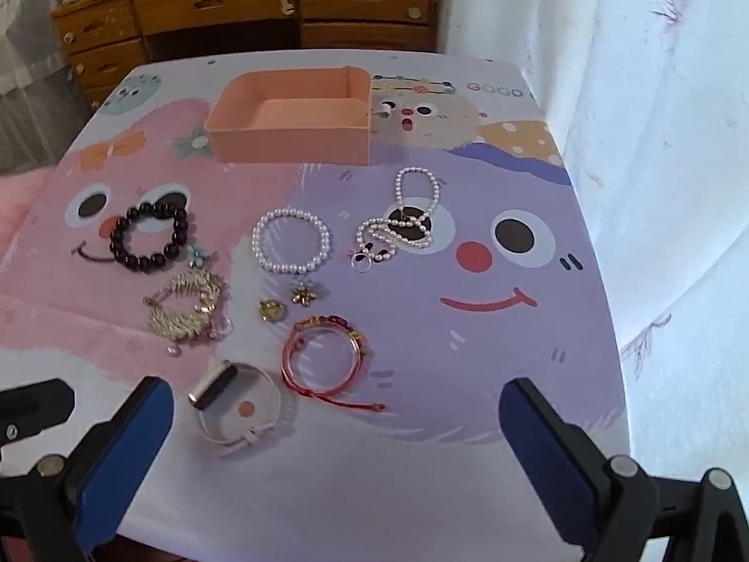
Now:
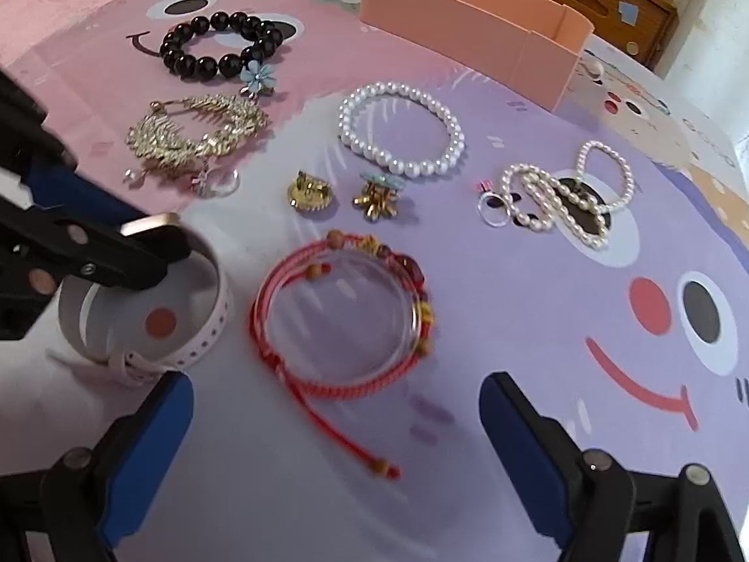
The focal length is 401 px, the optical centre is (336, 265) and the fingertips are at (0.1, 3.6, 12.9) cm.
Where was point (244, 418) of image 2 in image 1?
[311, 422]
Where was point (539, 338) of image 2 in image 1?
[415, 312]
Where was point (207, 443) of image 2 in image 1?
[303, 442]
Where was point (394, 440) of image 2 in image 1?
[375, 394]
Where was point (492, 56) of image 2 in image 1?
[315, 151]
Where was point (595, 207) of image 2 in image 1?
[416, 221]
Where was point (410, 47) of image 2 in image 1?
[261, 168]
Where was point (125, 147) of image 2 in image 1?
[155, 336]
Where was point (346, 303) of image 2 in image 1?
[320, 350]
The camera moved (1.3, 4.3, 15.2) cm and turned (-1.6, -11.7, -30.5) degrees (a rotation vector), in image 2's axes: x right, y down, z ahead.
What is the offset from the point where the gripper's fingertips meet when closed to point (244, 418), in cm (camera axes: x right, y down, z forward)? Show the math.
Same point in image 1: (311, 422)
Lens distortion: too large to triangulate
Depth by eye ≈ 12.4 cm
Right of the camera ≈ -3.1 cm
Down from the camera ≈ 5.1 cm
From the fingertips = (right, down, depth) − fingertips = (-3.1, 5.1, 12.4) − (0.1, 3.6, 12.9) = (-3.2, 1.5, -0.5) cm
Would the fingertips close on that exact spot? maybe
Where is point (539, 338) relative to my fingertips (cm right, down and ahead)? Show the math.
Same point in image 1: (415, 312)
Lens distortion: too large to triangulate
Depth by eye ≈ 14.6 cm
Right of the camera ≈ 8.2 cm
Down from the camera ≈ 3.0 cm
From the fingertips = (right, down, depth) − fingertips = (8.2, 3.0, 14.6) − (0.1, 3.6, 12.9) = (8.1, -0.6, 1.7) cm
Would the fingertips close on that exact spot? no
